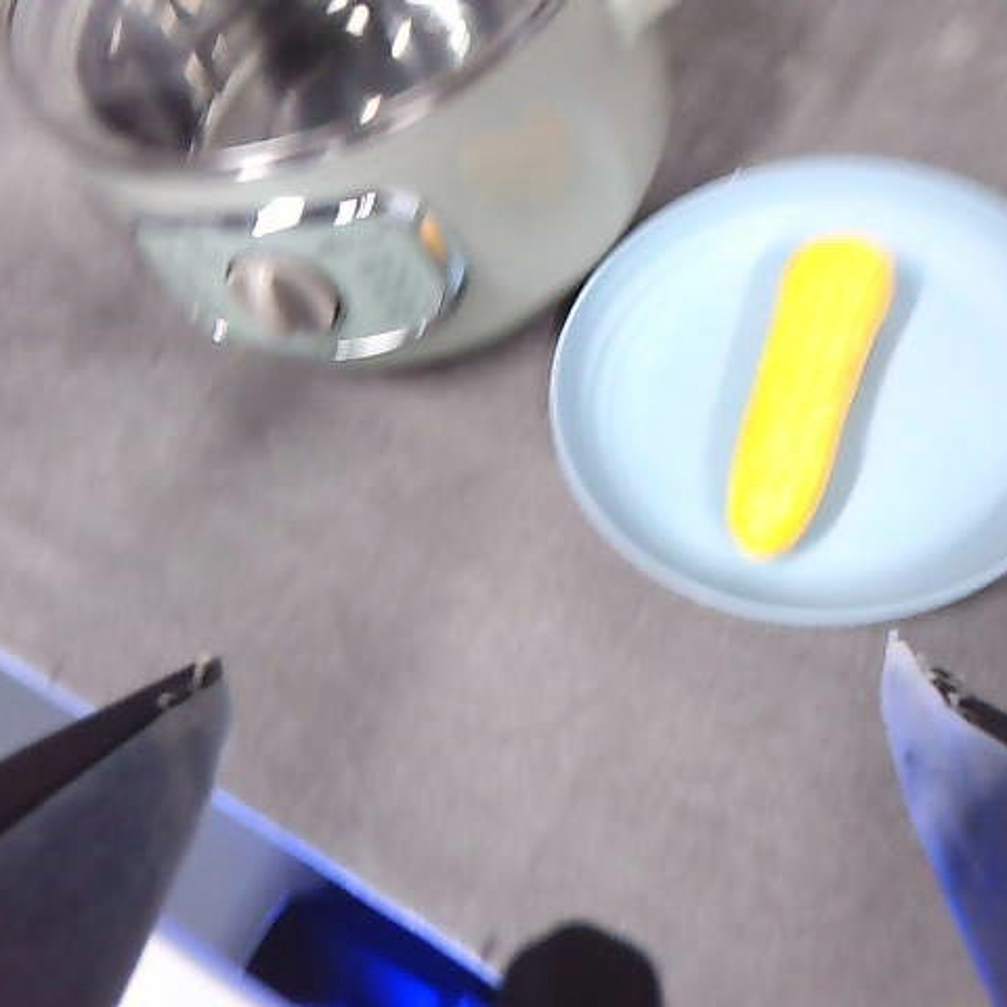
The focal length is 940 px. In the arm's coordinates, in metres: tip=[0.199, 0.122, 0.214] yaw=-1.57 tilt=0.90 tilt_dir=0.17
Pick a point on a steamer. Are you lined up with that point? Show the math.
Steamer: at (361, 189)
Going straight down, the gripper lands at: (680, 882)
Gap right in the picture ≈ -0.087 m
Gap up in the picture ≈ 0.201 m
Picture right, in the arm's axes = (cos(yaw), sin(yaw)) = (cos(-1.57), sin(-1.57)) = (0.001, -1.000)
Picture up, in the arm's axes = (-sin(yaw), cos(yaw)) = (1.000, 0.001)
Move = gap right · picture right + gap up · picture up = -0.087 · (0.001, -1.000) + 0.201 · (1.000, 0.001) = (0.201, 0.087) m
Target = tip + move = (0.199, 0.122) + (0.201, 0.087) = (0.400, 0.209) m
Distance to move = √(0.201² + 0.087²) = 0.219 m
Lined up (within 0.02 m)? 0.219 ≥ 0.02, so no
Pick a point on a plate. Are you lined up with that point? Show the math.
Plate: at (989, 441)
Going straight down, the gripper lands at: (680, 882)
Gap right in the picture ≈ 0.121 m
Gap up in the picture ≈ 0.150 m
Picture right, in the arm's axes = (cos(yaw), sin(yaw)) = (cos(-1.57), sin(-1.57)) = (0.001, -1.000)
Picture up, in the arm's axes = (-sin(yaw), cos(yaw)) = (1.000, 0.001)
Move = gap right · picture right + gap up · picture up = 0.121 · (0.001, -1.000) + 0.150 · (1.000, 0.001) = (0.150, -0.121) m
Target = tip + move = (0.199, 0.122) + (0.150, -0.121) = (0.349, 0.001) m
Distance to move = √(0.150² + (-0.121)²) = 0.193 m
Lined up (within 0.02 m)? 0.193 ≥ 0.02, so no
